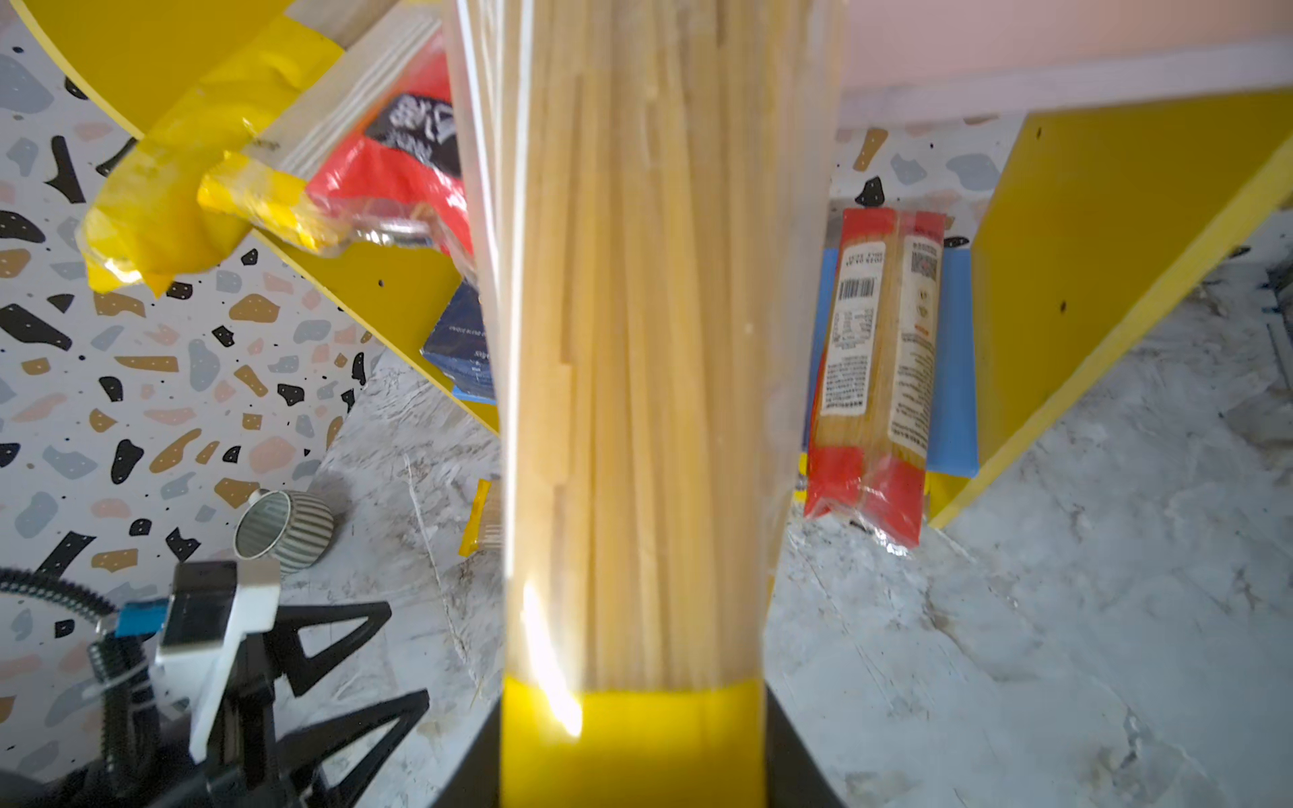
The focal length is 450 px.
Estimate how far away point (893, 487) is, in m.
0.301
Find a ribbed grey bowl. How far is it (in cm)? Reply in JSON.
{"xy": [285, 526], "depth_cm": 56.9}
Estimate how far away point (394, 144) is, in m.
0.145
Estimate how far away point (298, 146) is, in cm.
18.8
